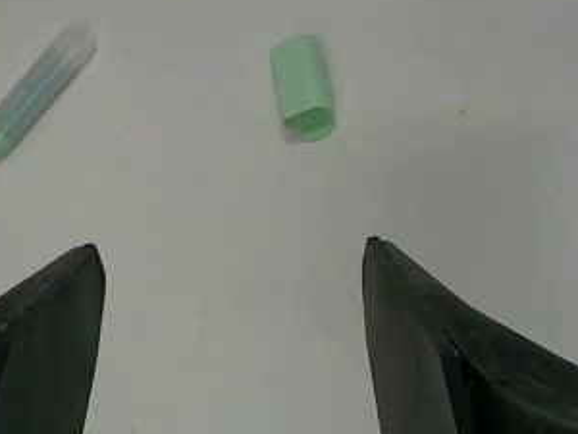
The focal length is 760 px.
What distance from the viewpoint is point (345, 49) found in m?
0.340

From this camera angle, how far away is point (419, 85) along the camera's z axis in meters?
0.319

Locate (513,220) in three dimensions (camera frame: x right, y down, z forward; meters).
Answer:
(0.083, 0.001, 0.287)

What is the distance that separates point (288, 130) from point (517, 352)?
257mm

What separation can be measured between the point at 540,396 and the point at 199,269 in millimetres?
273

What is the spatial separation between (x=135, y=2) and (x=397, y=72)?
0.163m

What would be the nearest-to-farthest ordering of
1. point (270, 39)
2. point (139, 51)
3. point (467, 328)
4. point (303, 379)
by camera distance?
1. point (467, 328)
2. point (303, 379)
3. point (270, 39)
4. point (139, 51)

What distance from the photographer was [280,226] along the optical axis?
0.330 metres

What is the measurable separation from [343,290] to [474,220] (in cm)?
5.8

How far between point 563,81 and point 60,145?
9.97 inches

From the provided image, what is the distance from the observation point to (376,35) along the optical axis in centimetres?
33.5

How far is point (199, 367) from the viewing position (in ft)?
1.079

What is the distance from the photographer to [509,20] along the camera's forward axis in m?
0.309

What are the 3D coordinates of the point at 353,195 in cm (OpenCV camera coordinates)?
(2.7, -0.9, 31.9)

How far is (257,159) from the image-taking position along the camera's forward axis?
0.345 metres

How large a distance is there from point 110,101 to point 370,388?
203 millimetres

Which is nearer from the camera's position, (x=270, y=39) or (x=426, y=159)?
(x=426, y=159)

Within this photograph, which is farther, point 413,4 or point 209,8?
point 209,8

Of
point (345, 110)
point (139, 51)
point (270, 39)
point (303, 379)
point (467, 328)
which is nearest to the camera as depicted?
point (467, 328)

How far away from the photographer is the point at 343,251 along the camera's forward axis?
0.314 meters

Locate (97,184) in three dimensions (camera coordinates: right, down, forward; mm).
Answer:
(-97, -17, 382)

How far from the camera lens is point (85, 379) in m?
0.134

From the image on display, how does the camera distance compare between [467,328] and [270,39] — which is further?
[270,39]
